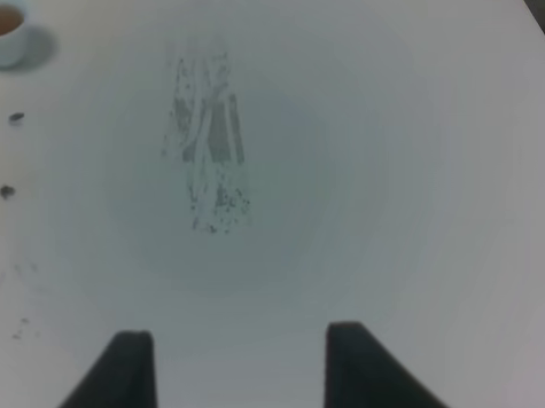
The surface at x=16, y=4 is 3.9 cm above the work surface.
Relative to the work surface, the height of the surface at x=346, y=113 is 0.0 cm.
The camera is 35.5 cm above the work surface.
